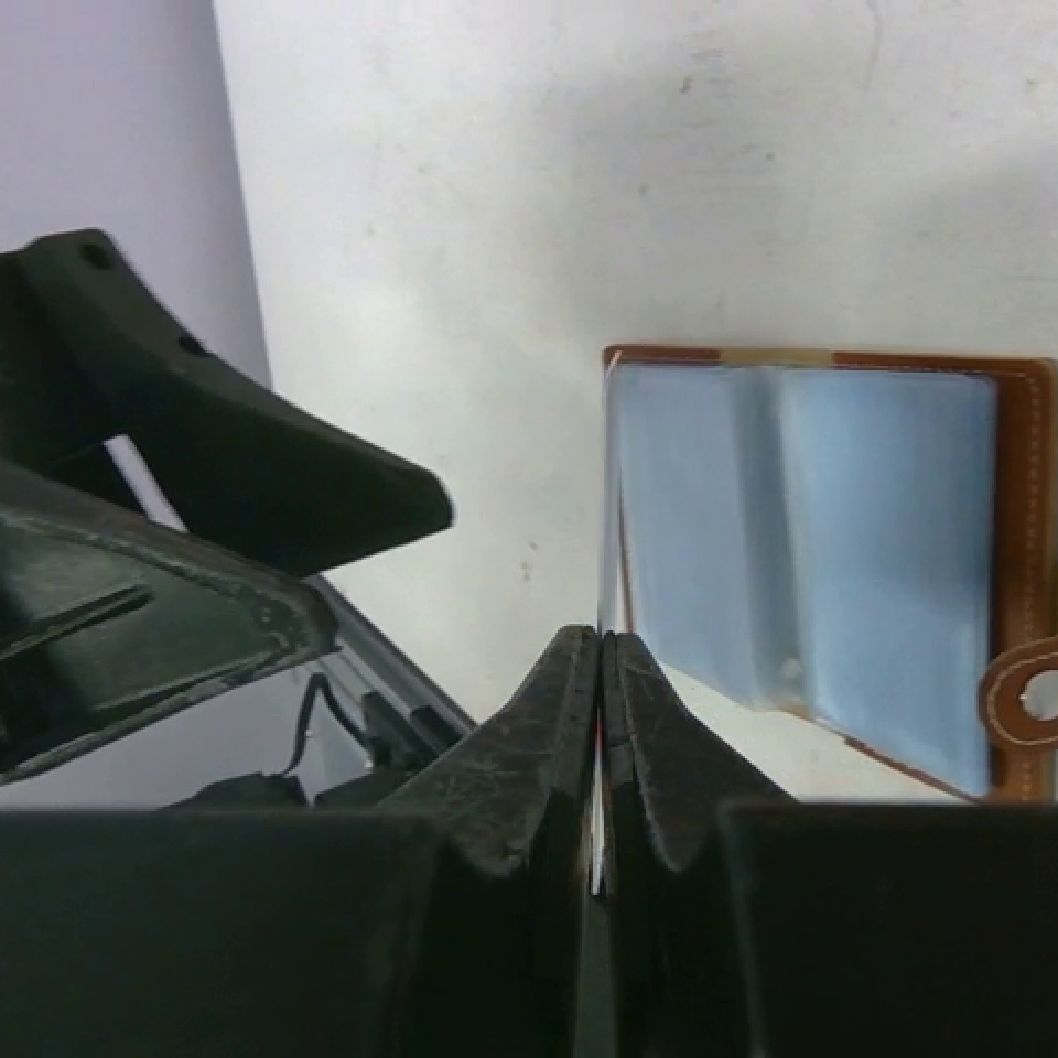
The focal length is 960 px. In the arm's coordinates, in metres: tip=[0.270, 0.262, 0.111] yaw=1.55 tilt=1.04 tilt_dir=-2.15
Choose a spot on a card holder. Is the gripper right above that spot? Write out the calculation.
Card holder: at (1023, 699)
Going straight down, the gripper lands at: (986, 512)
Offset right in the image ≈ 0.023 m
Offset up in the image ≈ -0.030 m
Image right, in the arm's axes = (cos(yaw), sin(yaw)) = (cos(1.55), sin(1.55)) = (0.021, 1.000)
Image up, in the arm's axes = (-sin(yaw), cos(yaw)) = (-1.000, 0.021)
Move = offset right * image right + offset up * image up = 0.023 * (0.021, 1.000) + (-0.030) * (-1.000, 0.021) = (0.030, 0.022) m
Goal = tip + move = (0.270, 0.262) + (0.030, 0.022) = (0.300, 0.284) m
Length of the move = sqrt(0.030^2 + 0.022^2) = 0.037 m
Lined up (within 0.02 m)? 0.037 >= 0.02, so no
